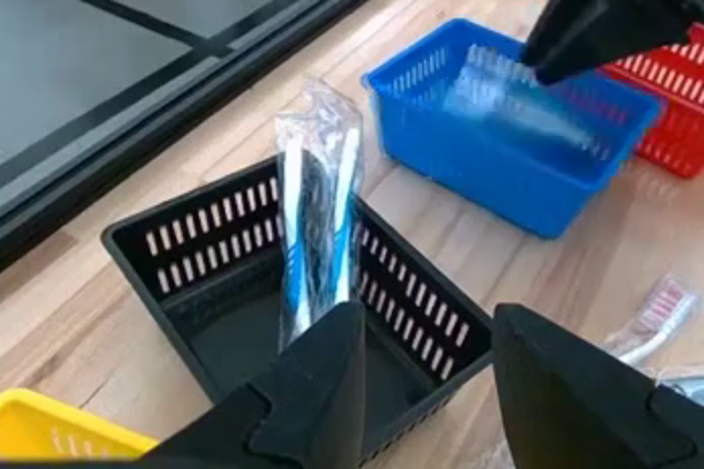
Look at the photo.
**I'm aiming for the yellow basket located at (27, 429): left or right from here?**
Left.

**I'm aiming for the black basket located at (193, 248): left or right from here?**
Left.

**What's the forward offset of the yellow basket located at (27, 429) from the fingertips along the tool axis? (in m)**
0.10m.

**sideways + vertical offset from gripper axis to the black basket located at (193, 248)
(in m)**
0.10m to the left, 0.07m down.

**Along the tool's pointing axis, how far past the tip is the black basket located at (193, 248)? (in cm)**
21cm.

